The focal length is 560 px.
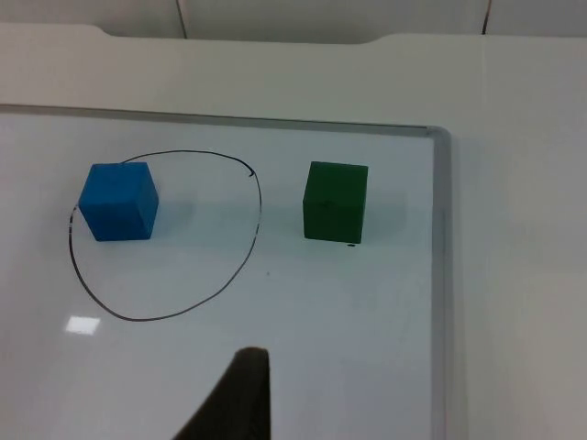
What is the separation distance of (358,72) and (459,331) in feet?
1.194

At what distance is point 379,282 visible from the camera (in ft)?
1.497

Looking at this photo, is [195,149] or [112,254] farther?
[195,149]

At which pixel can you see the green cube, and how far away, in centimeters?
(336,201), 45.1 centimeters

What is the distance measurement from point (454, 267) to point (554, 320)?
0.083 meters

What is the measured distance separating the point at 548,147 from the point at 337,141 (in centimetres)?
20.6

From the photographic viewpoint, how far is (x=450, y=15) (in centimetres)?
70.5

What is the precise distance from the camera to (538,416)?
377 mm

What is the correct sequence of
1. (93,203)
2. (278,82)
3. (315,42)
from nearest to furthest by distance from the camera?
1. (93,203)
2. (278,82)
3. (315,42)

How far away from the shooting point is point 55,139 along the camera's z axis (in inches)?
24.15

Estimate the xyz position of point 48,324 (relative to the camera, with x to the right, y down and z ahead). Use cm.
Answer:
(-19.6, 7.2, 45.2)

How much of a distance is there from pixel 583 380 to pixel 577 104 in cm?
33.2

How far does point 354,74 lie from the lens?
0.665m

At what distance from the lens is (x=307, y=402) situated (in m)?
0.392

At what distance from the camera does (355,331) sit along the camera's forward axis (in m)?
0.427

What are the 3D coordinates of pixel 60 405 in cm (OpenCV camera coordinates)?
(-16.6, 12.2, 40.4)

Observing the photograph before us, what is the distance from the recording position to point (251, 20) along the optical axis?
75.8cm

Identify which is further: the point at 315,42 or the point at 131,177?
the point at 315,42
